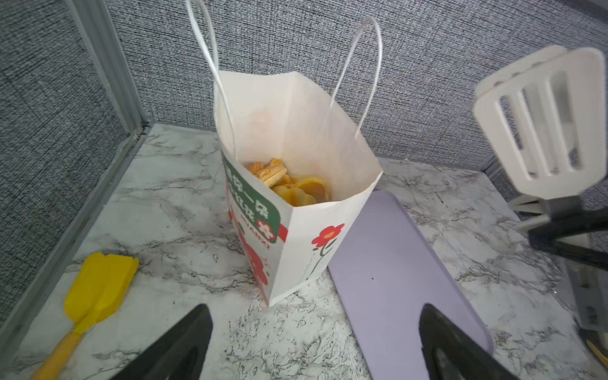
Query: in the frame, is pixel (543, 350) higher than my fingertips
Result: No.
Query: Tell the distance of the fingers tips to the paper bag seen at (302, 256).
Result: Looks like 15.3 centimetres.
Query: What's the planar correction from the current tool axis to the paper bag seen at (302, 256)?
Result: The gripper should go 0.9 centimetres left and 8.3 centimetres down.
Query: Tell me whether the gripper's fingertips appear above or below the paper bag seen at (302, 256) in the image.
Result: The gripper's fingertips appear below the paper bag seen at (302, 256) in the image.
